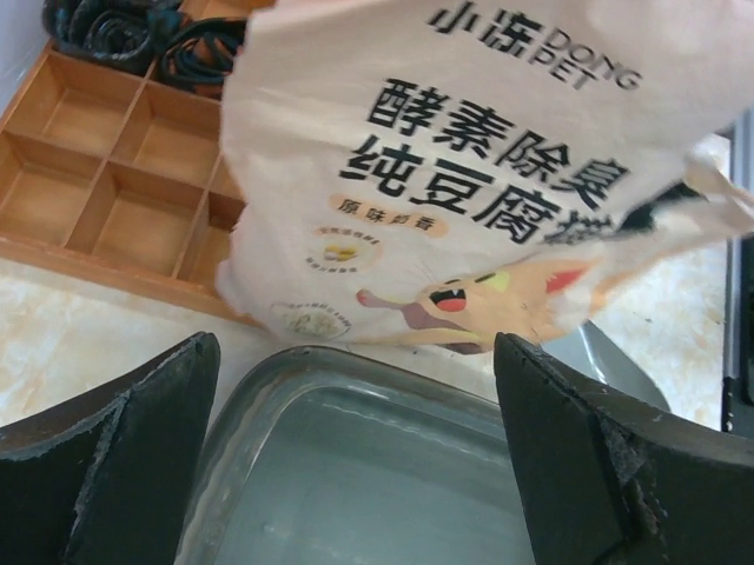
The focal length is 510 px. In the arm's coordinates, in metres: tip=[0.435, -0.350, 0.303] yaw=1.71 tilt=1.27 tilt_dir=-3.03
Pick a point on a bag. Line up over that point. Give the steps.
Bag: pixel (483, 177)
Spot straight below the gripper: (315, 442)
Error right in the picture ≈ 0.048 m
Error up in the picture ≈ 0.069 m
Picture right, in the arm's axes = (cos(yaw), sin(yaw)) = (cos(1.71), sin(1.71)) = (-0.139, 0.990)
Picture up, in the arm's axes = (-sin(yaw), cos(yaw)) = (-0.990, -0.139)
Move = error right × picture right + error up × picture up = 0.048 × (-0.139, 0.990) + 0.069 × (-0.990, -0.139) = (-0.075, 0.038) m
New position = tip + move = (0.435, -0.350) + (-0.075, 0.038) = (0.360, -0.312) m
Distance to move = √((-0.075)² + 0.038²) = 0.084 m
Lined up before moving (within 0.02 m)? 0.084 ≥ 0.02, so no
